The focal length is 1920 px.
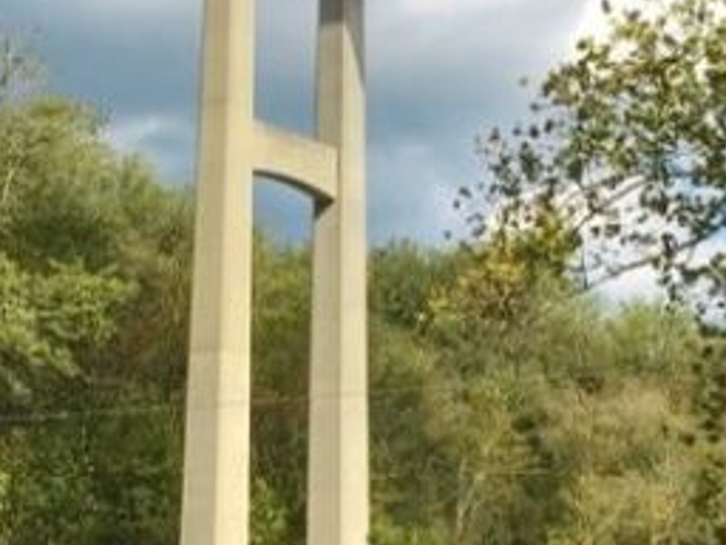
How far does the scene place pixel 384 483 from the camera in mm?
58902

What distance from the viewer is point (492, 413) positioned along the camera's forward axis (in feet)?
200

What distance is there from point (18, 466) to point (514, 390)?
1865cm

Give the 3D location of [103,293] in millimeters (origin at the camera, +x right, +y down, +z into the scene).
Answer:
(-6713, 549, 49326)

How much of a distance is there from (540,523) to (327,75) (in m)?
20.4

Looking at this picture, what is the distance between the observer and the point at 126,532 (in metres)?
51.2

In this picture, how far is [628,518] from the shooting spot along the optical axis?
56731mm

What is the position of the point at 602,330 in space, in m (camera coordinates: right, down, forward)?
(8.30, 2.04, 68.07)

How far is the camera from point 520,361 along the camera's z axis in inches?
2545

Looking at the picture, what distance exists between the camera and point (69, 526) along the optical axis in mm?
50675

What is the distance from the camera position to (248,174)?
43.5 meters

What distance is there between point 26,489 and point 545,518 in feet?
61.8

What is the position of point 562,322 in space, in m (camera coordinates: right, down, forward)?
(6.70, 1.69, 65.78)

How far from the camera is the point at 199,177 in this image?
4342cm

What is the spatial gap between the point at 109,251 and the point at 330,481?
37.9 feet

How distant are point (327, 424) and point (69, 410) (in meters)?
10.1

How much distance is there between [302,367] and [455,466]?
6575mm

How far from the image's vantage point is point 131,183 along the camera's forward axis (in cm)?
5641
